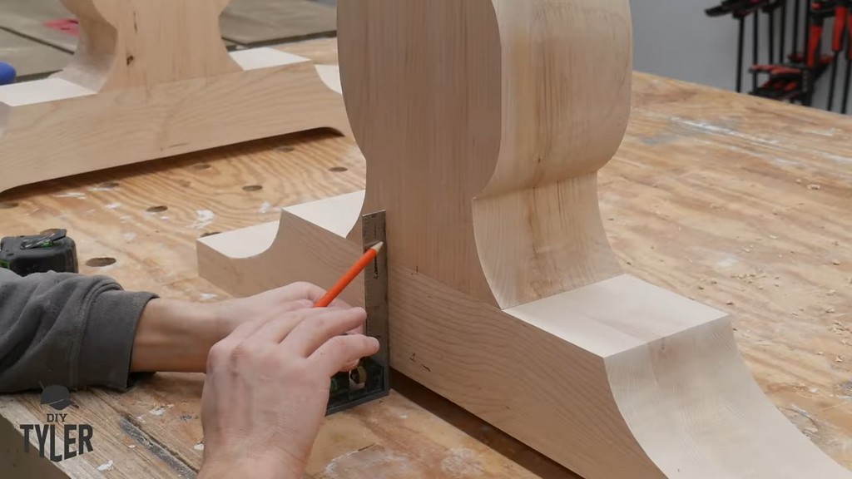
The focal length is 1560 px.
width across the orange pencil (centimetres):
0.7
